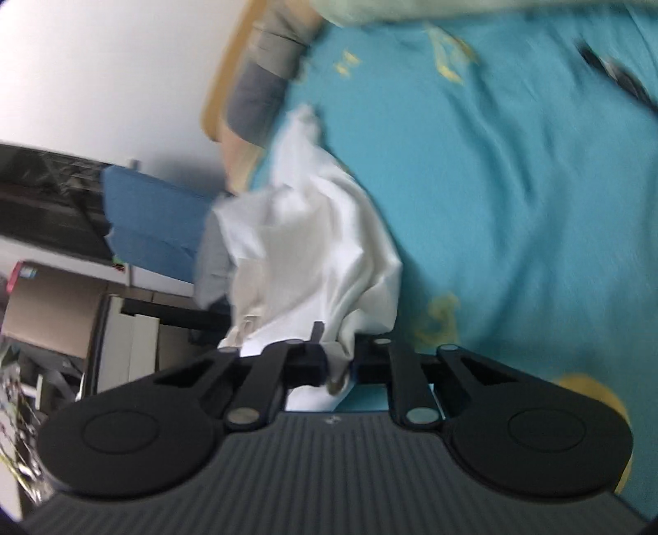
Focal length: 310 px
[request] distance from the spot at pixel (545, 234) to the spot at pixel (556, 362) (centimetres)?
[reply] 6 cm
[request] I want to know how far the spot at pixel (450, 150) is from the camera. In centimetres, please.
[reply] 18 cm
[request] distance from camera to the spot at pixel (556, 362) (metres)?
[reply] 0.10 m
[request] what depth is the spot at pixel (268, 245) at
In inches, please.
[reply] 9 in
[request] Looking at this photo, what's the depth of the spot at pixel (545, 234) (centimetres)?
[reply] 12 cm
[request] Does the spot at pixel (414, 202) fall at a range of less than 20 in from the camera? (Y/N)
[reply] Y
